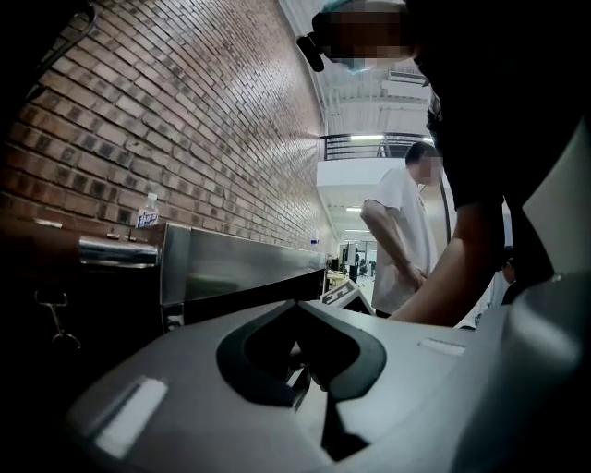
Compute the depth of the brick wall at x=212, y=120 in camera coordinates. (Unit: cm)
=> ~54.3 cm
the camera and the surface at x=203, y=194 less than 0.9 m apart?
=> yes
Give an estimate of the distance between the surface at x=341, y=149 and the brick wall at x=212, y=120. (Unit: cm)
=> ~311.0 cm
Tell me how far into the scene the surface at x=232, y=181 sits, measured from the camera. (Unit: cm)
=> ~75.0 cm
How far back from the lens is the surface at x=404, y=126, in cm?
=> ~291.3 cm
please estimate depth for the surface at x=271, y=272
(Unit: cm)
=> ~26.7 cm
